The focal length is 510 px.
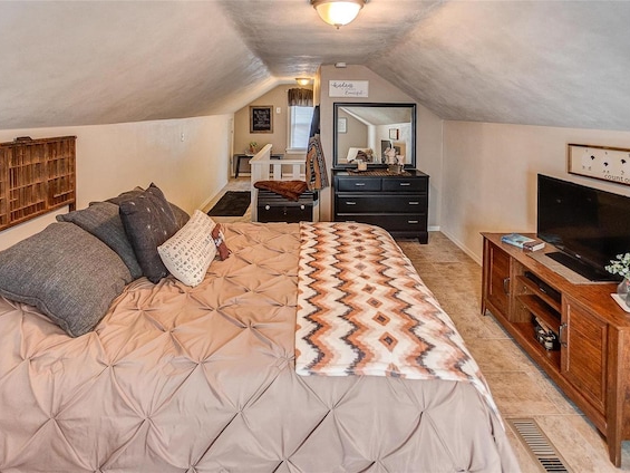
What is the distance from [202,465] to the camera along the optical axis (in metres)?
1.54

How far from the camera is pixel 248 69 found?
5.30 metres

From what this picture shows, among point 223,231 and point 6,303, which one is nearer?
point 6,303

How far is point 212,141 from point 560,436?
22.8 feet

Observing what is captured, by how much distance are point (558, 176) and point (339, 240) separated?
1.59 m

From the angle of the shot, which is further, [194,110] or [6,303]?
[194,110]

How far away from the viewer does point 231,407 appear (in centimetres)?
156

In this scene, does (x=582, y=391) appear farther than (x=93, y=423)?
Yes

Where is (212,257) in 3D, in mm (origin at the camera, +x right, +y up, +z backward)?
(-530, -107, -2611)

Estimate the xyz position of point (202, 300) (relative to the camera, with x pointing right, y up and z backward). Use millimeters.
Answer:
(-472, -268, -2115)

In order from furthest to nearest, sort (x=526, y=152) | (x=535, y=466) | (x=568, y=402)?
1. (x=526, y=152)
2. (x=568, y=402)
3. (x=535, y=466)

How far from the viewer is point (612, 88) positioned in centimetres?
235

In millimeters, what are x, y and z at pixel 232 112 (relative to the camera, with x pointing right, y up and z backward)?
(-1564, 2356, -9568)

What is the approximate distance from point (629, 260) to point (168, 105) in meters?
3.58

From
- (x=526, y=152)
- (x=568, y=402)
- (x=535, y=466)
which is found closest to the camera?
(x=535, y=466)

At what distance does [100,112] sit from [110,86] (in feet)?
1.27

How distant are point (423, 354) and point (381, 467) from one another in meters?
0.37

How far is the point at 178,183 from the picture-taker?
5943 millimetres

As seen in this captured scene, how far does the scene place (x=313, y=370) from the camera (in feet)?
5.23

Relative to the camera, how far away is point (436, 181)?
20.3 feet

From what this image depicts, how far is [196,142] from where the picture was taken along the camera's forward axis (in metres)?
6.92

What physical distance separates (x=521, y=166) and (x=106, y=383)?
3.45 metres

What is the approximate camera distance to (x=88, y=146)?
3.28 metres
